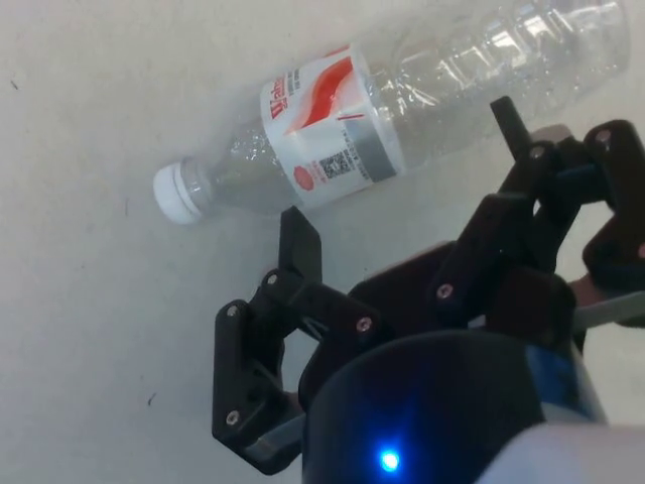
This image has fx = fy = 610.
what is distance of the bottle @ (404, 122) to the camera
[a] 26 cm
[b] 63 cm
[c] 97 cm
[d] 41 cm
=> a
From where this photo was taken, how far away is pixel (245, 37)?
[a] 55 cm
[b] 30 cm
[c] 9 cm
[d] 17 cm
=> b
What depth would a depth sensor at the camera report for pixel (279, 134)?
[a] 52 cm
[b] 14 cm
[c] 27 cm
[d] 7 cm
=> c
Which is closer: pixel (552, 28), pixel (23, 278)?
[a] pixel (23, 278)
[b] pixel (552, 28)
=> b
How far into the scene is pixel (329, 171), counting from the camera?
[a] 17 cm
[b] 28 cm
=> b
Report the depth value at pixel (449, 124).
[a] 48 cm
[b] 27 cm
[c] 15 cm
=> b
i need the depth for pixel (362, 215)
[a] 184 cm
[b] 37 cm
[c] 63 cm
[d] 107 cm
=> b
